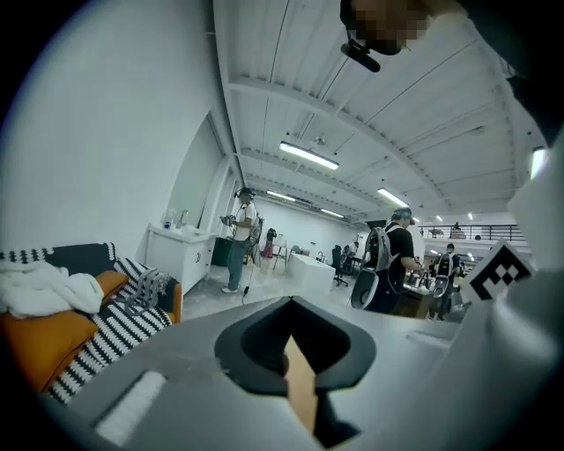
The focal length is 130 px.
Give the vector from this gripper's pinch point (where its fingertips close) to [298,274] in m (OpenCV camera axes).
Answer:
(0.269, 1.062, 2.935)

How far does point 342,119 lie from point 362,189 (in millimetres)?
2603

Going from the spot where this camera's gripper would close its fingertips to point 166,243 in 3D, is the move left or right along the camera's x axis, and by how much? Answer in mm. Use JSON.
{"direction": "left", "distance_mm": 1139}

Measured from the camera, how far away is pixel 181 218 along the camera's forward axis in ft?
4.845

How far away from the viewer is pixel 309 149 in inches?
95.72

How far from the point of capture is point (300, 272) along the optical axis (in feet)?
9.827

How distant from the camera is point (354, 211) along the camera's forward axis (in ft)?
14.724

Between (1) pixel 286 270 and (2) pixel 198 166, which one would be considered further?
(1) pixel 286 270

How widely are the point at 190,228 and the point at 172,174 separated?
2.843ft

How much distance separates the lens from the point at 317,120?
1.727m

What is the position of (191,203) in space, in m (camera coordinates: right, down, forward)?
(-1.707, -0.436, 2.094)

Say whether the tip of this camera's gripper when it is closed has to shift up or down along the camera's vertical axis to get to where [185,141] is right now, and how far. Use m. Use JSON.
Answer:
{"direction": "up", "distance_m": 1.049}

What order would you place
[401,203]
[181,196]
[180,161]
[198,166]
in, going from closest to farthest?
[180,161]
[181,196]
[198,166]
[401,203]

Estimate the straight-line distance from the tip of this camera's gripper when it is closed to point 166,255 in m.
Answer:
1.473

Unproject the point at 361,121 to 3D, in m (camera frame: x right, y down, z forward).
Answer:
(1.094, -1.537, 1.493)

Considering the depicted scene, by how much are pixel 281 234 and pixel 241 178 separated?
2.314 meters

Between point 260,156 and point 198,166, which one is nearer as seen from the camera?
point 198,166

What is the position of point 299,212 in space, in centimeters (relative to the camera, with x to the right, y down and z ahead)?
(41.3, -47.3, 432.4)

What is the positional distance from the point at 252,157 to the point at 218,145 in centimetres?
88.3

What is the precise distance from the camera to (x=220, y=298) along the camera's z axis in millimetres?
1569

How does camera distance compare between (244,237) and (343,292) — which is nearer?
(244,237)

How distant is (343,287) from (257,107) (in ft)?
14.479

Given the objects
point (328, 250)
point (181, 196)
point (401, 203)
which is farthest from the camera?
point (328, 250)

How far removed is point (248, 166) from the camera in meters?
3.801

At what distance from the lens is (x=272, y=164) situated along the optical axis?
314.4 centimetres

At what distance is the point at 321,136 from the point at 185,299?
2.834 meters

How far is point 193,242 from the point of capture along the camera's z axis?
120.6cm
